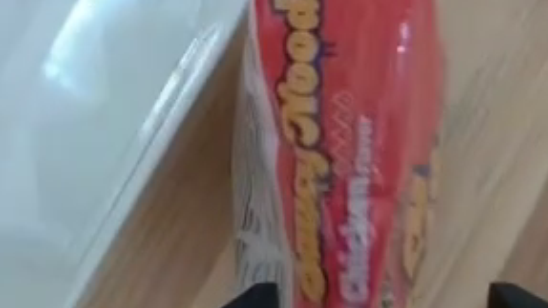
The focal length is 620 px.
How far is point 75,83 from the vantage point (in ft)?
0.641

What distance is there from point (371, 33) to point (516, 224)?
5.77 inches

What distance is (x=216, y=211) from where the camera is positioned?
0.687 feet

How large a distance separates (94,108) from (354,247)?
11.4 centimetres

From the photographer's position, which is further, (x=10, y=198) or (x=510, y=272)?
(x=510, y=272)

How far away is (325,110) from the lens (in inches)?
4.43

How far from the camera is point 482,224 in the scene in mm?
225

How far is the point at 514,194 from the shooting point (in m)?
0.226

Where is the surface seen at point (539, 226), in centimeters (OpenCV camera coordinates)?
(10.2, 2.8, 22.9)

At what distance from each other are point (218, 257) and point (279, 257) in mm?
87

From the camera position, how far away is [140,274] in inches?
8.20

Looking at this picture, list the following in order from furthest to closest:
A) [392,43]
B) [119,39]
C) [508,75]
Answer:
[508,75]
[119,39]
[392,43]

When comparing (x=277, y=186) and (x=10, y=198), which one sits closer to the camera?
(x=277, y=186)

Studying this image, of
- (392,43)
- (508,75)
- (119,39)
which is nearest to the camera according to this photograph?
(392,43)

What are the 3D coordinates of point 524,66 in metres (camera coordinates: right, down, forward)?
(0.091, -0.032, 0.221)

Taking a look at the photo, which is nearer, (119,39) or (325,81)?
(325,81)

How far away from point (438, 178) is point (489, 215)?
2.6cm

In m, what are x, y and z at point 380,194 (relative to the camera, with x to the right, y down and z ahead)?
(0.020, 0.007, 0.113)

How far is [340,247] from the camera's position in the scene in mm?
113

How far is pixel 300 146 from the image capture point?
11.5cm

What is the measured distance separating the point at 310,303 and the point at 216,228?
0.315 ft

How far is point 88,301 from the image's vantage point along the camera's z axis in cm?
20.7

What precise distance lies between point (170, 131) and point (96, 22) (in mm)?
39
